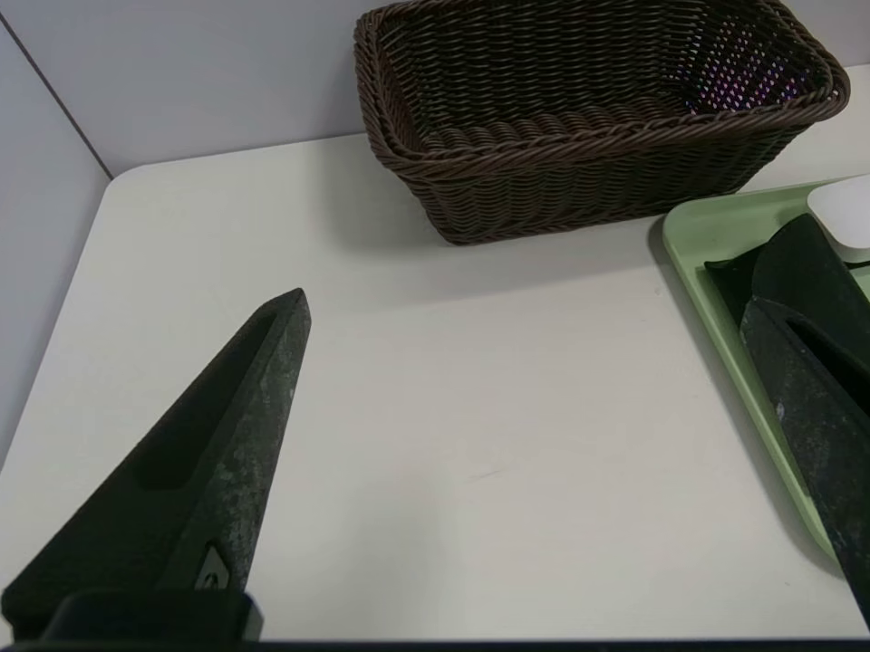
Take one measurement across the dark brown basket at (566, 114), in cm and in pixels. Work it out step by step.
Physical size: about 26.7 cm
Edge pixels: (364, 122), (814, 122)
Size in the image = 814 - 364 = 450 px
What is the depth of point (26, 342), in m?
0.378
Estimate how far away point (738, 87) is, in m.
0.439
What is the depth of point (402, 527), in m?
0.301
